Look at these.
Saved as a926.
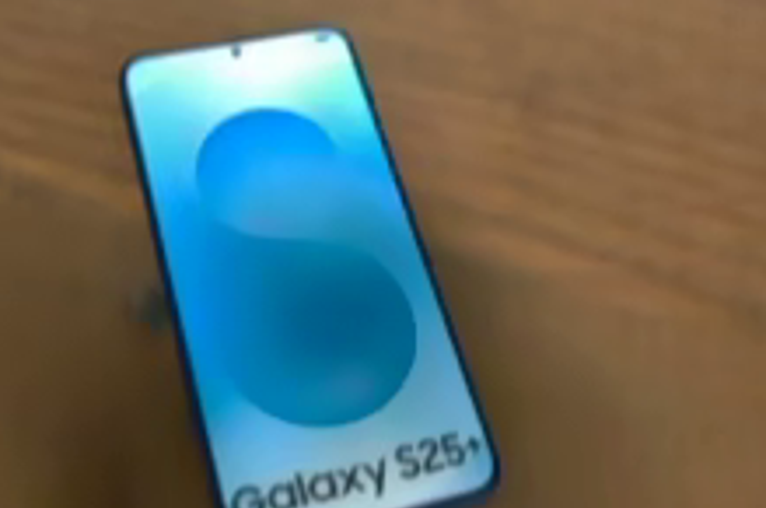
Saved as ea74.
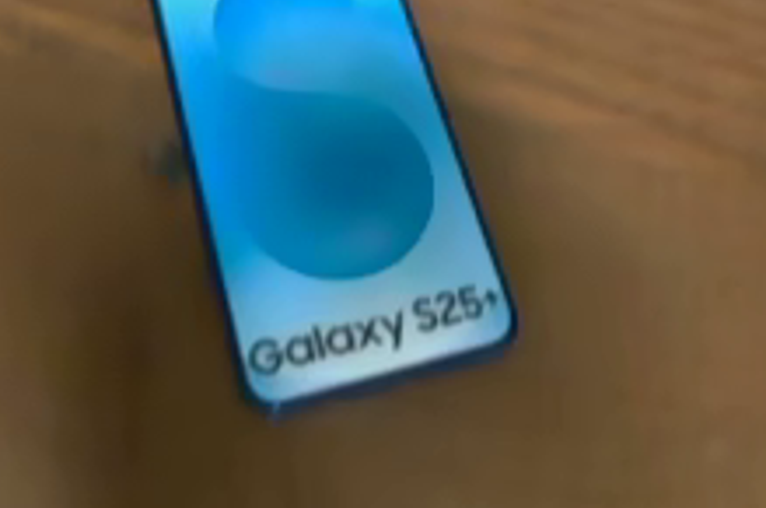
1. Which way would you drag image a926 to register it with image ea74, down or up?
up
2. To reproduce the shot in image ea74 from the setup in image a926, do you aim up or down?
down
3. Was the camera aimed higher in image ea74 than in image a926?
no
